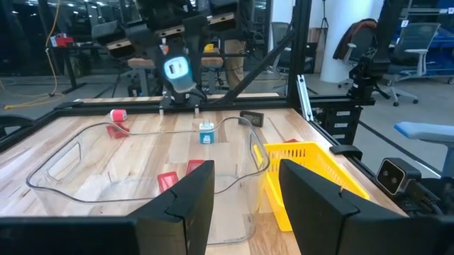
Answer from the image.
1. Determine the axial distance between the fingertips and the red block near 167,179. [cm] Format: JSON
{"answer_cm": 18.9}
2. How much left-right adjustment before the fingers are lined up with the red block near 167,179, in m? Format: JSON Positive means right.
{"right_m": -0.098}
